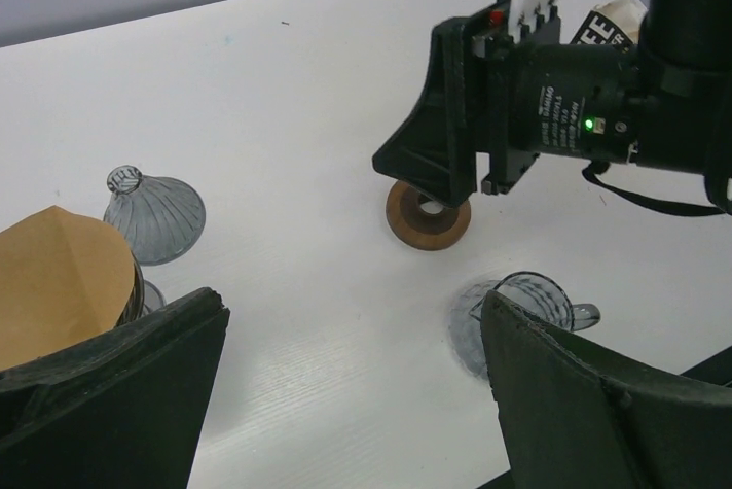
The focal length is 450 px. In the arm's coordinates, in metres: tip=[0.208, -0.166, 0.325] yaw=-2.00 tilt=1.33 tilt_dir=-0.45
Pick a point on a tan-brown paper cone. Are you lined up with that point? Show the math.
Tan-brown paper cone: pixel (26, 288)
Where the gripper would land if lowered straight down: (331, 403)
Gap right in the image: about -0.184 m
Gap up in the image: about 0.038 m
Image right, in the arm's axes = (cos(yaw), sin(yaw)) = (cos(-2.00), sin(-2.00)) = (-0.416, -0.909)
Image up, in the arm's axes = (-sin(yaw), cos(yaw)) = (0.909, -0.416)
Move = gap right * image right + gap up * image up = -0.184 * (-0.416, -0.909) + 0.038 * (0.909, -0.416) = (0.111, 0.151) m
Goal = tip + move = (0.208, -0.166) + (0.111, 0.151) = (0.319, -0.015) m
Distance to move = sqrt(0.111^2 + 0.151^2) = 0.187 m
Lined up (within 0.02 m)? 0.187 >= 0.02, so no
